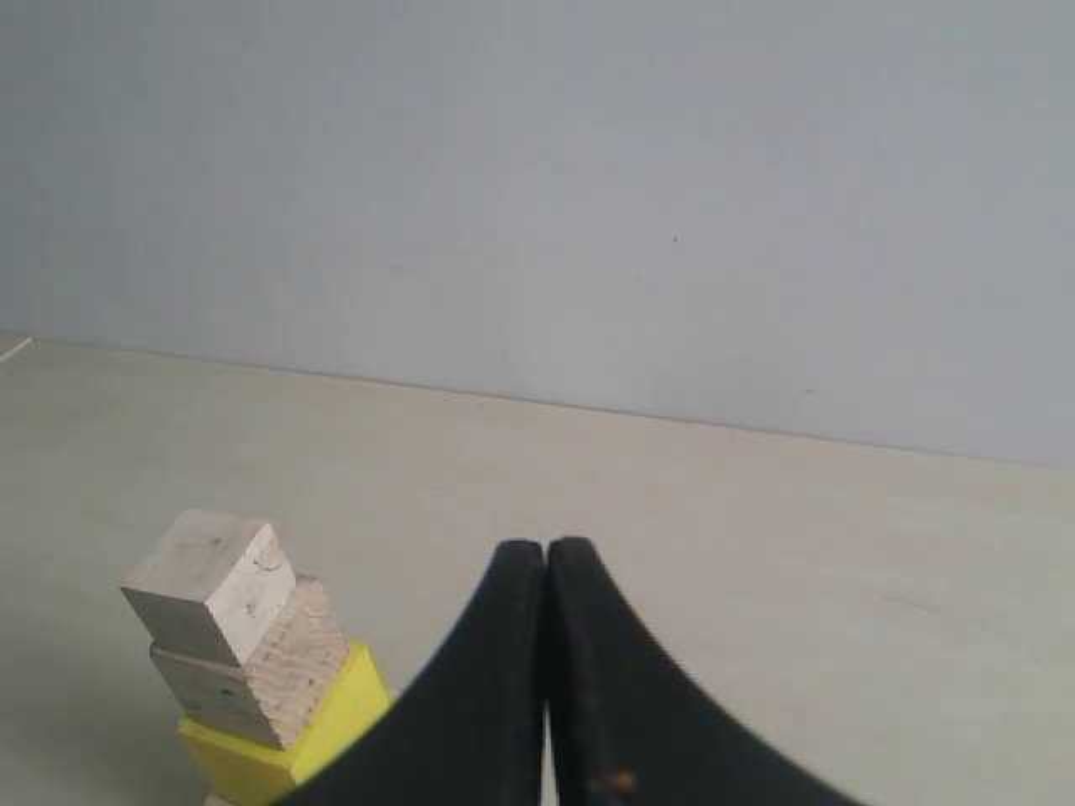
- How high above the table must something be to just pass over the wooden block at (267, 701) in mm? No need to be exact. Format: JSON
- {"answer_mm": 184}
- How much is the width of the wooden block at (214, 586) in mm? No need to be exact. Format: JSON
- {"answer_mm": 66}
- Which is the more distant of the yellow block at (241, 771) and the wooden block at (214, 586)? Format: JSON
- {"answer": "yellow block"}
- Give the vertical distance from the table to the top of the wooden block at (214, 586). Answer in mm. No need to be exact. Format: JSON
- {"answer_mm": 228}
